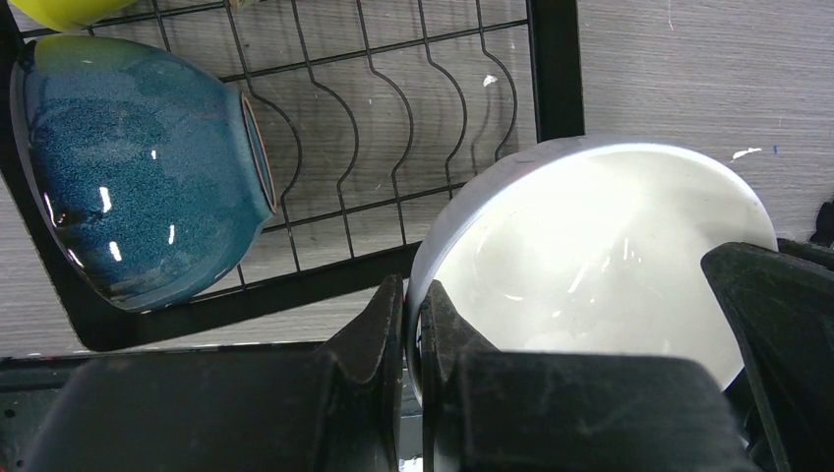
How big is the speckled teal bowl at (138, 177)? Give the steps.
Real size ≈ 10.9 cm
Opposite edges: (105, 37), (190, 297)
Apparent size = sqrt((190 - 105)^2 + (297 - 37)^2) = 274 px
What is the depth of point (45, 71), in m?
0.144
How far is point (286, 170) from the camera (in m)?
0.277
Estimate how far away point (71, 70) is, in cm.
14.7
